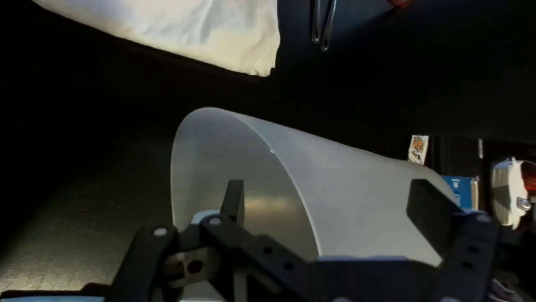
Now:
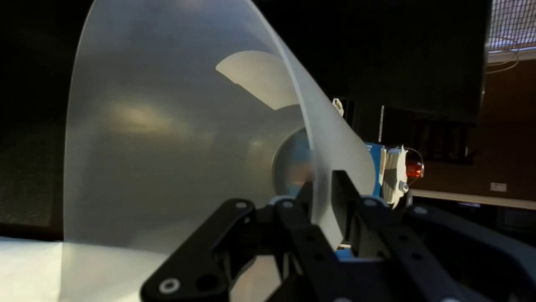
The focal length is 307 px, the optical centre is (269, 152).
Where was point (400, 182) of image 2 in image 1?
[518, 199]
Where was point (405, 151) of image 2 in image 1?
[518, 163]
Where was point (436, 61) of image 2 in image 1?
[509, 95]
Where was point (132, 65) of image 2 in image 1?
[222, 160]
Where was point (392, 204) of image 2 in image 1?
[511, 226]
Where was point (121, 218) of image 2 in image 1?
hidden
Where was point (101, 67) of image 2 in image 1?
[202, 165]
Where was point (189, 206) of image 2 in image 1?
hidden
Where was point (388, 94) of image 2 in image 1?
[464, 127]
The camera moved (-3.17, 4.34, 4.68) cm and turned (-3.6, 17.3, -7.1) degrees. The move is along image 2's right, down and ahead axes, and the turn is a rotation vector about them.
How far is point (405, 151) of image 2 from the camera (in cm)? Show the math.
Same point in image 1: (518, 163)
Lens distortion: small
Without the rotation = (518, 163) rotated by (3.6, -17.3, 7.1) degrees = (390, 164)
Disparity in x = 390 − 405 = -15 px
Pixels from centre = 390 − 269 = 121 px
Depth = (focal length × move right − pixels from centre × move ahead) / disparity = (307 × (-3.17) − 121 × 4.68) / (-15) = (-973.19 − 566.28) / (-15) = -1539.47 / (-15) = 102.6 cm
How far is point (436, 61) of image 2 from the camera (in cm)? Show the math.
Same point in image 1: (509, 95)
Lens distortion: small
Without the rotation = (509, 95) rotated by (3.6, -17.3, 7.1) degrees = (392, 106)
Disparity in y = 106 − 61 = 45 px
Pixels from centre = 106 − 152 = -46 px
Depth = (focal length × move down − pixels from centre × move ahead) / disparity = (307 × 4.34 − (-46) × 4.68) / 45 = (1332.38 − (-215.28)) / 45 = 1547.66 / 45 = 34.4 cm
